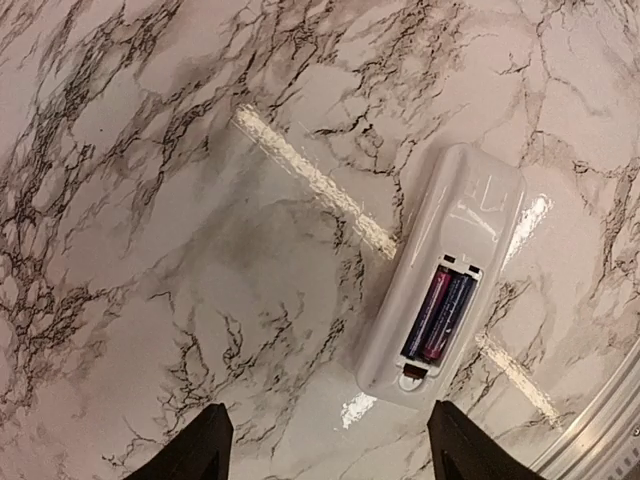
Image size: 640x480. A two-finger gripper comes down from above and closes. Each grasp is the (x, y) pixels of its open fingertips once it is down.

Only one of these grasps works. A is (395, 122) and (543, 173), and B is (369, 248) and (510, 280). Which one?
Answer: B

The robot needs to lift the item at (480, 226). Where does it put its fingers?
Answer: [[376, 253], [496, 301]]

